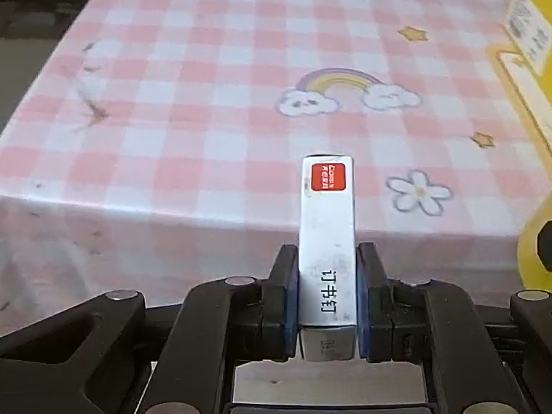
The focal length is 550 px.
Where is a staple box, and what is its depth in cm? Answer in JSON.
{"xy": [328, 242], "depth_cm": 13.3}
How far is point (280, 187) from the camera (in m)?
0.319
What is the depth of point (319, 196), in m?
0.145
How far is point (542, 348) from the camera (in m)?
0.075
